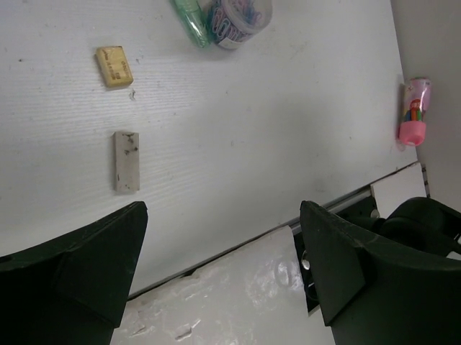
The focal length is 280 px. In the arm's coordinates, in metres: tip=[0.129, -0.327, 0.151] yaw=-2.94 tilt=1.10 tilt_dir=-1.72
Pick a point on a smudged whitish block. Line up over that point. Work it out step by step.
Smudged whitish block: pixel (127, 140)
Spot straight below the gripper: (141, 207)
Gap right in the picture ≈ -0.018 m
Gap up in the picture ≈ 0.060 m
Picture right, in the arm's axes = (cos(yaw), sin(yaw)) = (cos(-2.94), sin(-2.94)) = (-0.980, -0.200)
Picture up, in the arm's axes = (-sin(yaw), cos(yaw)) = (0.200, -0.980)
Move = gap right * picture right + gap up * picture up = -0.018 * (-0.980, -0.200) + 0.060 * (0.200, -0.980) = (0.030, -0.055) m
Goal = tip + move = (0.129, -0.327) + (0.030, -0.055) = (0.159, -0.382) m
Length of the move = sqrt(0.030^2 + (-0.055)^2) = 0.063 m
Already lined up (within 0.02 m)? 0.063 >= 0.02, so no
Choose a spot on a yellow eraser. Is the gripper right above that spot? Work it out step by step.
Yellow eraser: pixel (112, 61)
Spot straight below the gripper: (141, 207)
Gap right in the picture ≈ -0.034 m
Gap up in the picture ≈ 0.129 m
Picture right, in the arm's axes = (cos(yaw), sin(yaw)) = (cos(-2.94), sin(-2.94)) = (-0.980, -0.200)
Picture up, in the arm's axes = (-sin(yaw), cos(yaw)) = (0.200, -0.980)
Move = gap right * picture right + gap up * picture up = -0.034 * (-0.980, -0.200) + 0.129 * (0.200, -0.980) = (0.059, -0.120) m
Goal = tip + move = (0.129, -0.327) + (0.059, -0.120) = (0.188, -0.447) m
Length of the move = sqrt(0.059^2 + (-0.120)^2) = 0.134 m
Lined up (within 0.02 m)? 0.134 >= 0.02, so no
